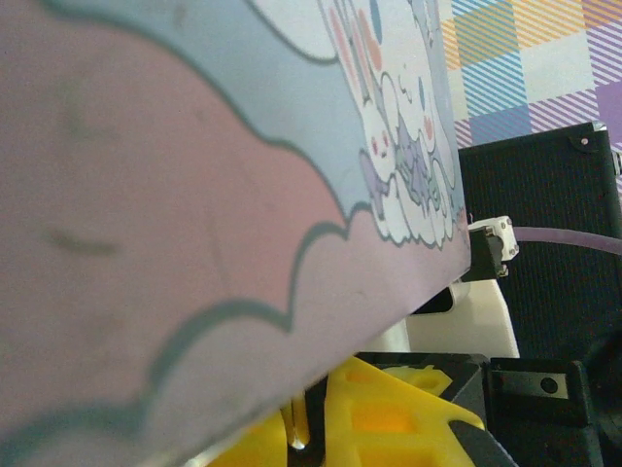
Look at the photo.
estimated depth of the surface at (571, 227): 0.424 m.
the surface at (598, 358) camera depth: 0.194 m.
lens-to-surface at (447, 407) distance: 0.066 m.
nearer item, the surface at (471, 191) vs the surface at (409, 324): The surface at (409, 324).
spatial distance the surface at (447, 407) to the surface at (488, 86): 0.683 m.
